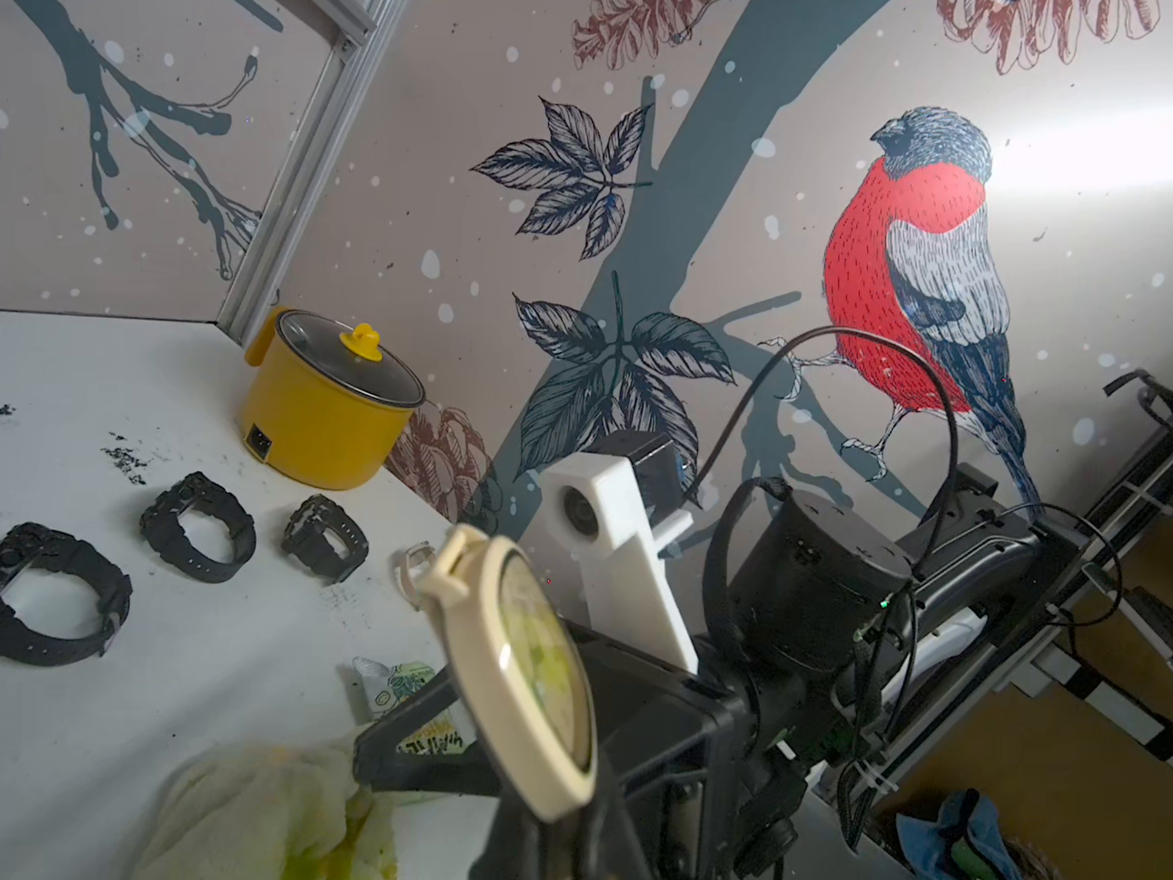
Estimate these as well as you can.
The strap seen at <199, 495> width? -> roughly 3 inches
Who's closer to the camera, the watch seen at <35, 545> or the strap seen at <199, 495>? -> the watch
